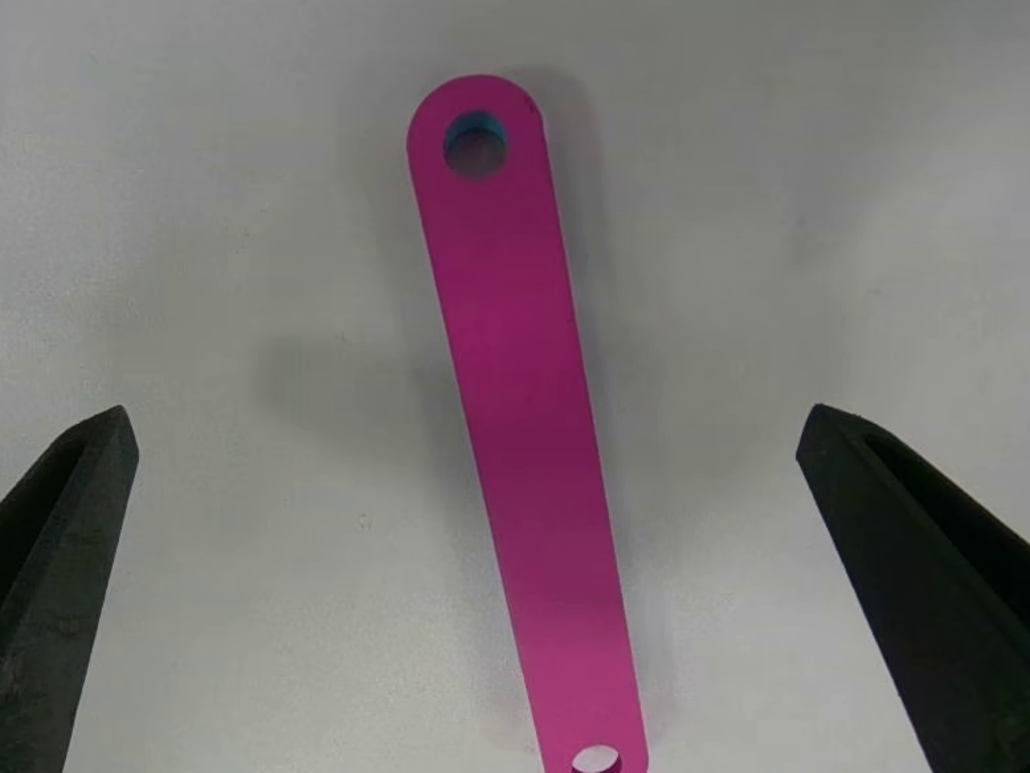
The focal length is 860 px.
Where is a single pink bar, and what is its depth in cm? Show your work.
Pixel: (531, 449)
Endpoints: (473, 451), (595, 429)
Span in pixels = √((595 − 473)² + (451 − 429)²) = 124 px
True span ≈ 2.0 cm
Depth = focal length × true span / span in pixels = 860 × 2.0 / 124 = 13.9 cm
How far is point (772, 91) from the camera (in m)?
0.132
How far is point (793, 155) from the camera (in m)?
0.135
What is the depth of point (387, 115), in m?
0.132
